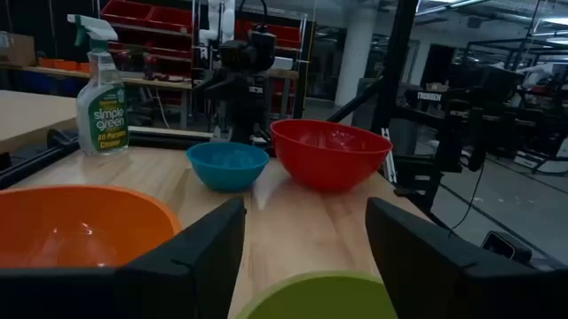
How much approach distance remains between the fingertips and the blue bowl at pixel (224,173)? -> 35.1 cm
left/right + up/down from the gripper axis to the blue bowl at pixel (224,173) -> 11.6 cm left, 12.8 cm down
